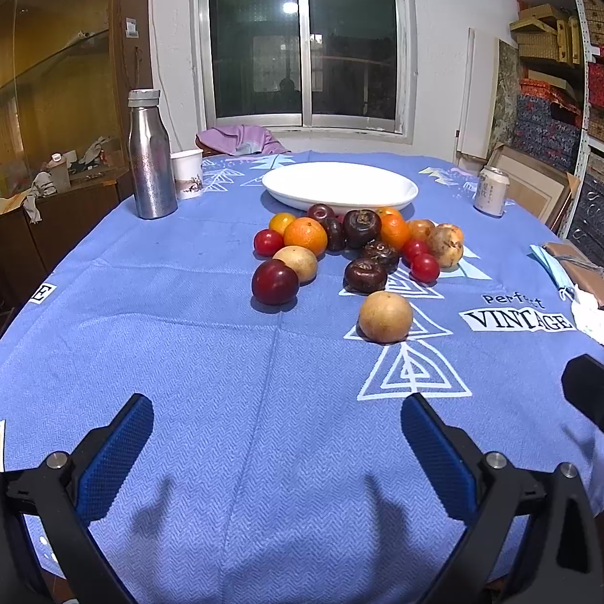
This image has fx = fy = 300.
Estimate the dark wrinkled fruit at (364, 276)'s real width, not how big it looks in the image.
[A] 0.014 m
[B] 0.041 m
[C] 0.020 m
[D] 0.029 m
[B]
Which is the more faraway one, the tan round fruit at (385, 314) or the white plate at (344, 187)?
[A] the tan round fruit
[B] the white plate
[B]
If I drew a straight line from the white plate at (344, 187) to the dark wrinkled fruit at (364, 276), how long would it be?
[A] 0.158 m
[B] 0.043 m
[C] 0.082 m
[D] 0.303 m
[D]
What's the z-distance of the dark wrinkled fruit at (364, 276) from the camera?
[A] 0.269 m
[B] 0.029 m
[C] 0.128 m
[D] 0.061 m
[A]
